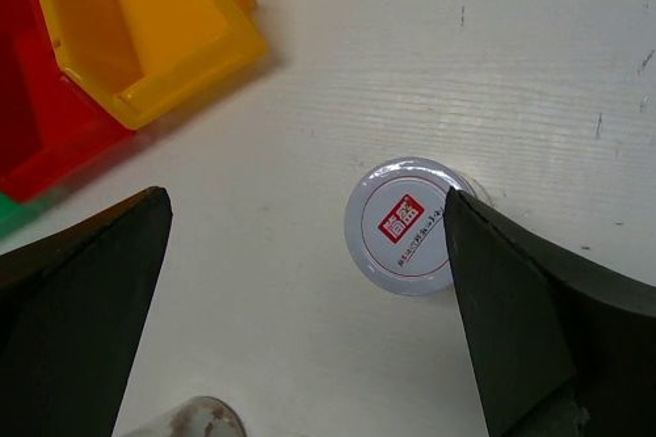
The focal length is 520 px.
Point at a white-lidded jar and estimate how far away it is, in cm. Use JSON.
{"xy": [396, 205], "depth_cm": 23.0}
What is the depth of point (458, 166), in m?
0.316
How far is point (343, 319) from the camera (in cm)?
33.0
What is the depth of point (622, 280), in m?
0.083
